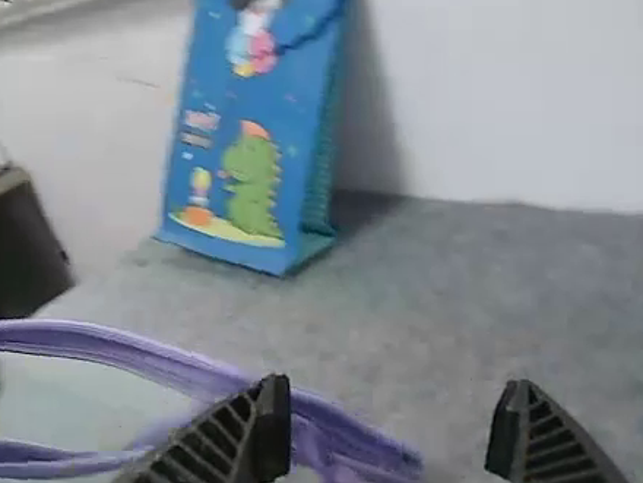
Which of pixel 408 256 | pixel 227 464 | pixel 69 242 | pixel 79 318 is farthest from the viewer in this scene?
pixel 69 242

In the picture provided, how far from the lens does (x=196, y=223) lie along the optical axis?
63.6 centimetres

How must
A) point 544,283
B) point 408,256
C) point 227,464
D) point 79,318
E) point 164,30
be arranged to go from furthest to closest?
point 164,30 → point 79,318 → point 408,256 → point 544,283 → point 227,464

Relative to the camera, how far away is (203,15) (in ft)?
2.122

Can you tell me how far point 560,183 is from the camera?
0.517 metres

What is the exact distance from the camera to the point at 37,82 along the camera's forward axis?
100.9cm

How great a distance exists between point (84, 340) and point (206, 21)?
1.686 ft

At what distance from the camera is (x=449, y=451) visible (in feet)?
1.139

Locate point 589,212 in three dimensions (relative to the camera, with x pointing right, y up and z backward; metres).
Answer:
(0.208, 0.022, -0.506)

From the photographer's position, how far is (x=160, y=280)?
0.633 metres

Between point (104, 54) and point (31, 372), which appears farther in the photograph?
point (104, 54)

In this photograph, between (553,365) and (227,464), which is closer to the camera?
(227,464)

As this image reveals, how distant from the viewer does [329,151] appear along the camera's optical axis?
0.558m

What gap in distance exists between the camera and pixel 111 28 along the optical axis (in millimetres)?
809

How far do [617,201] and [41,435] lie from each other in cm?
45.8

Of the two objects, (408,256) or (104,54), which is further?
(104,54)

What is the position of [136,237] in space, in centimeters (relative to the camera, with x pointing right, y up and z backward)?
(-29.7, 0.5, -107.2)

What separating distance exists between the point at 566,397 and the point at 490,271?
14.0cm

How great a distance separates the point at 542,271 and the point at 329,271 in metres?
0.175

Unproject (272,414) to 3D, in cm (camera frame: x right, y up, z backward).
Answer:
(-0.9, -3.1, -11.8)

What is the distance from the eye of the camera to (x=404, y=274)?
0.513m

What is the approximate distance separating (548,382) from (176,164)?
0.428m

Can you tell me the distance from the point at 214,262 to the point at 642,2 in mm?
409
